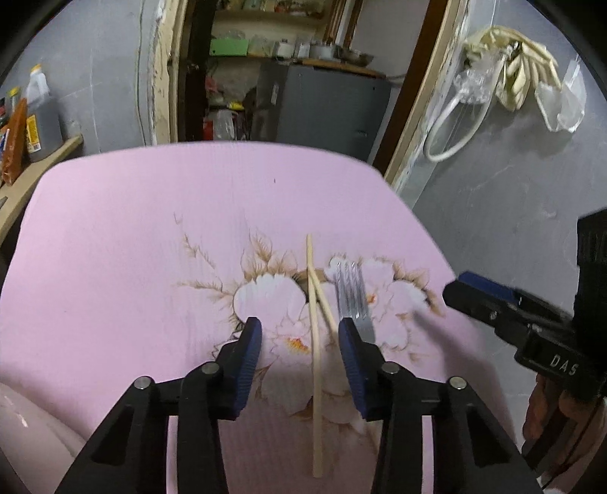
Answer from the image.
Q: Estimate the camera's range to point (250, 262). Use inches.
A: 7.1 in or so.
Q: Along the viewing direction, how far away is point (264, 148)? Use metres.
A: 0.263 m from the camera.
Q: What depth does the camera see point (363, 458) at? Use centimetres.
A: The depth is 9.6 cm.
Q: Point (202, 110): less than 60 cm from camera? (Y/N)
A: N.
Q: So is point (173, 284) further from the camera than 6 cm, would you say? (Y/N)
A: Y.
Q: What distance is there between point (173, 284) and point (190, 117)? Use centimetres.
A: Around 123.6 cm, point to point.
